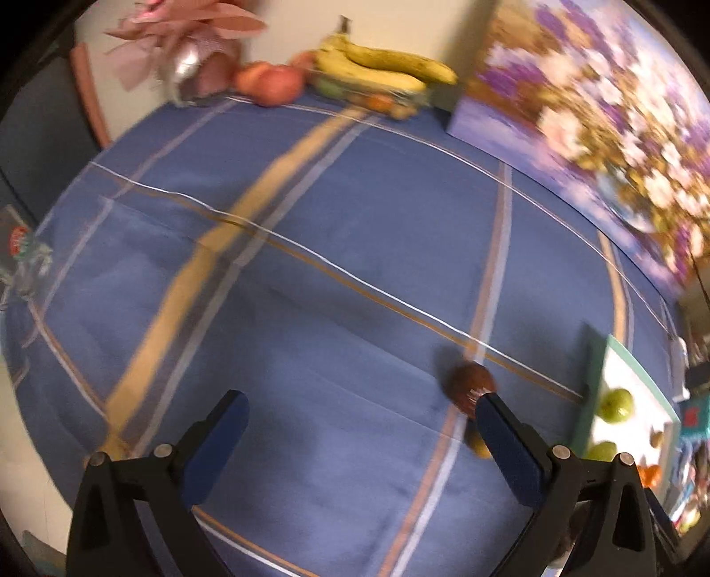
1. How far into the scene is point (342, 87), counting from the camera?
It's roughly 293 mm from the lens.
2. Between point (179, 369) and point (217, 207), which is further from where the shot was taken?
Point (217, 207) is further away.
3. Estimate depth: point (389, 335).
I'd say 190 mm.
